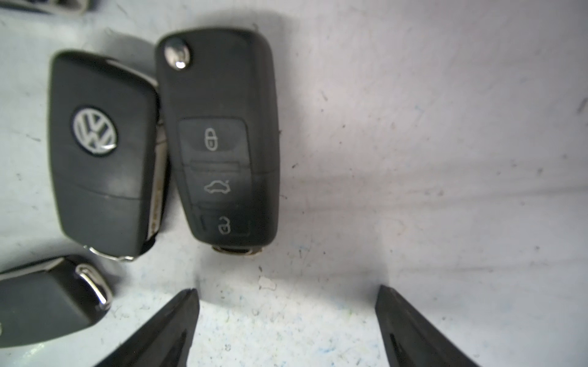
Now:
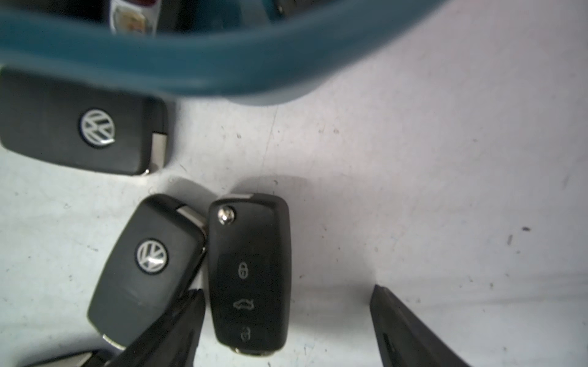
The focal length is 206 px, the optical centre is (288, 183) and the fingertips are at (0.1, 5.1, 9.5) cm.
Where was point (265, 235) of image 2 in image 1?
[238, 84]
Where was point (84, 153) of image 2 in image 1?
out of view
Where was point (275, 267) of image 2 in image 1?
[253, 132]
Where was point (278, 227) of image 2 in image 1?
[256, 70]
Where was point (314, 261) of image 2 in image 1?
[311, 144]
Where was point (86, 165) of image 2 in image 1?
out of view
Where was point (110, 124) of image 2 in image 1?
out of view
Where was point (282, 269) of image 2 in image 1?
[264, 136]
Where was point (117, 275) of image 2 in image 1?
[61, 164]
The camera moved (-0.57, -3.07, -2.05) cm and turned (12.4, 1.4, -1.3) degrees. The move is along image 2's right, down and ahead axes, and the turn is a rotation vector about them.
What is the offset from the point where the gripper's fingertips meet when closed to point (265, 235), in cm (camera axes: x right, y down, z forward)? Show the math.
Same point in image 1: (238, 84)
Lens distortion: small
Corrected for the turn = (238, 84) rotated by (-12.4, -1.4, 1.3) degrees = (238, 133)
Shift in y = 133 − 235 = -102 px
Pixels from centre = 133 − 183 = -50 px
Depth = (focal length × move down − pixels from centre × move ahead) ÷ shift = (206 × (-3.07) − (-50) × (-2.05)) ÷ (-102) = (-632.42 − 102.5) ÷ (-102) = -734.92 ÷ (-102) = 7.2 cm
Right of the camera = (x − centre x) × depth ÷ focal length = (265 − 288) × 7.2 ÷ 206 = -0.8 cm
Down from the camera = (y − centre y) × depth ÷ focal length = (235 − 183) × 7.2 ÷ 206 = 1.8 cm
From the fingertips = (right, down, depth) − fingertips = (-0.8, 1.8, 7.2) − (0.1, 5.1, 9.5) = (-0.9, -3.3, -2.3) cm
Between the fingers? no
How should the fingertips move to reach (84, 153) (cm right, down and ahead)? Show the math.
Same point in image 1: out of view, so can't triangulate
Depth by eye ≈ 7.9 cm
Right of the camera = (x − centre x) × depth ÷ focal length = (84 − 288) × 7.9 ÷ 206 = -7.8 cm
Down from the camera = (y − centre y) × depth ÷ focal length = (153 − 183) × 7.9 ÷ 206 = -1.2 cm
From the fingertips = (right, down, depth) − fingertips = (-7.8, -1.2, 7.9) − (0.1, 5.1, 9.5) = (-7.9, -6.3, -1.6) cm
Between the fingers? no
